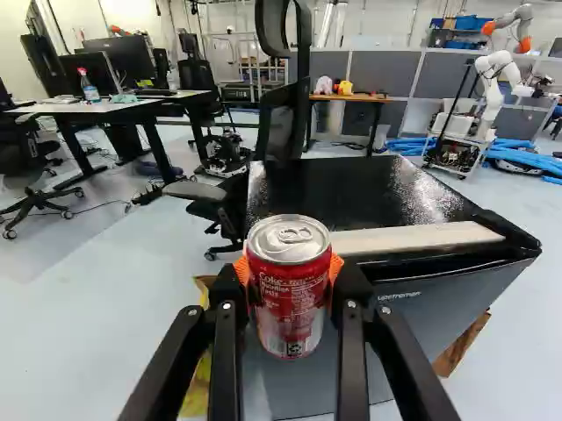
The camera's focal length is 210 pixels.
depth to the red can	14.0 cm
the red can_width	4.7 cm
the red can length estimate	11.6 cm
